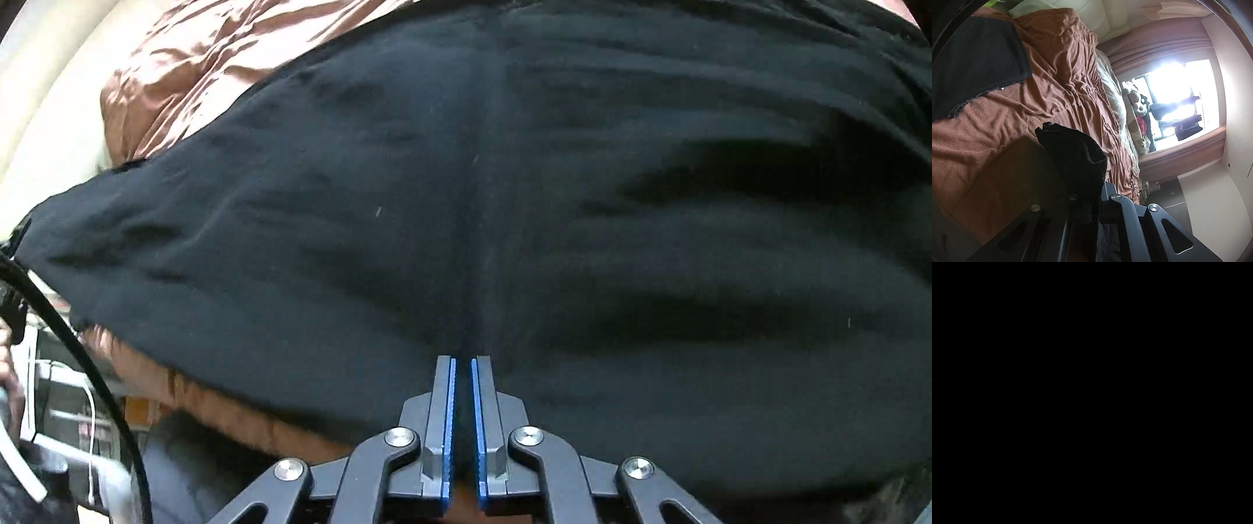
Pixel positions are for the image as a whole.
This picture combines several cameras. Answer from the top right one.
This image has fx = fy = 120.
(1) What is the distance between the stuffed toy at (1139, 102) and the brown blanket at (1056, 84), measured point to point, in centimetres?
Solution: 145.5cm
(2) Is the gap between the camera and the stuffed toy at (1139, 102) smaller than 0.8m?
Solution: no
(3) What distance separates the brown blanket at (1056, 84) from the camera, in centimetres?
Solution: 41.3cm
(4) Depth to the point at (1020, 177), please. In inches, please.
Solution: 7.8in
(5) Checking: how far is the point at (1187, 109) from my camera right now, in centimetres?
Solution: 182.3cm
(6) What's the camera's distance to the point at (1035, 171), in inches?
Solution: 9.1in
